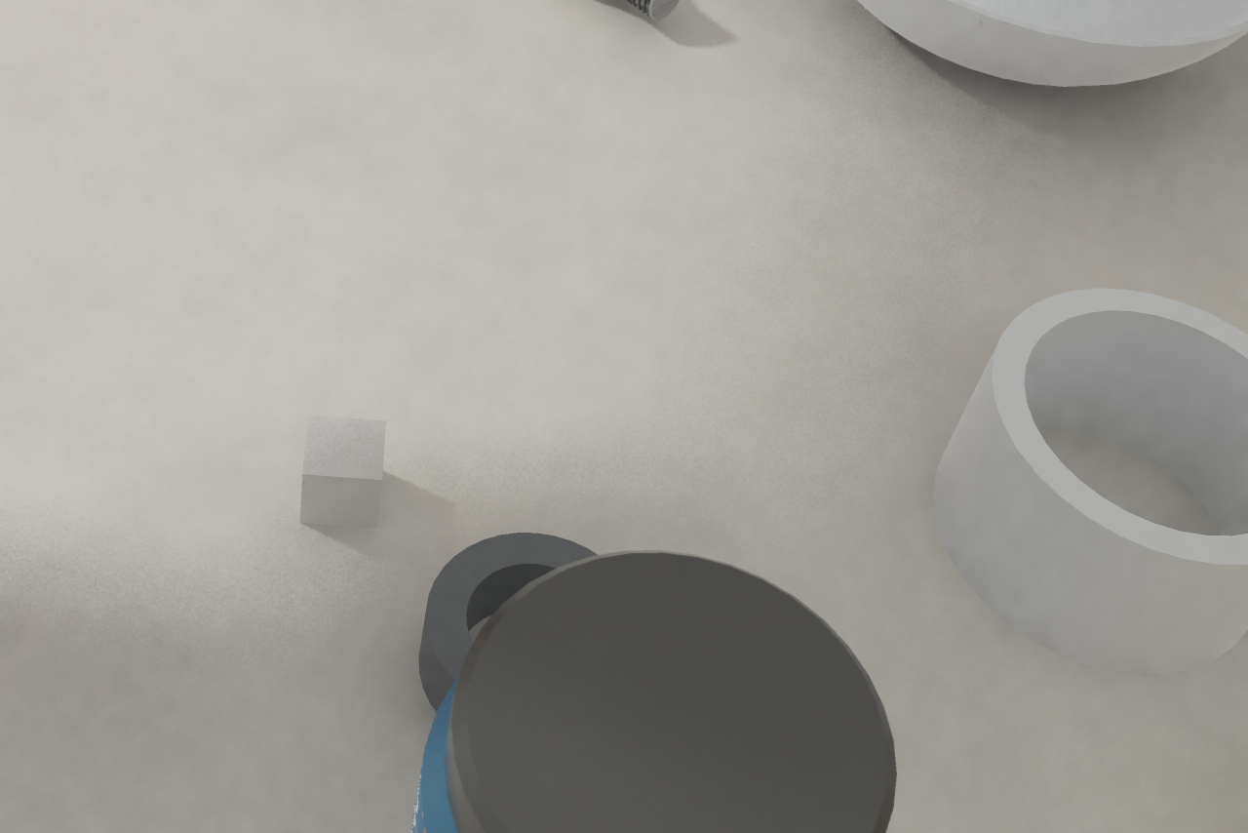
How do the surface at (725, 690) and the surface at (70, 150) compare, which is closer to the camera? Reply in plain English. Of the surface at (725, 690) and the surface at (70, 150), the camera is closer to the surface at (725, 690).
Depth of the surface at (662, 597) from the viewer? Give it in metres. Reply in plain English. From the lens, the surface at (662, 597) is about 0.26 meters away.
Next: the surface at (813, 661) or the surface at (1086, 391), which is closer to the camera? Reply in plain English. Out of the surface at (813, 661) and the surface at (1086, 391), closest to the camera is the surface at (813, 661).
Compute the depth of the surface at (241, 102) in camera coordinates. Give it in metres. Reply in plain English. The surface at (241, 102) is at a depth of 0.52 meters.
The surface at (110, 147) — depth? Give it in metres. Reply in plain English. The scene depth at the surface at (110, 147) is 0.49 meters.
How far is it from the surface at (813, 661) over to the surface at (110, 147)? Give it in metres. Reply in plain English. From the surface at (813, 661) to the surface at (110, 147) it is 0.32 meters.
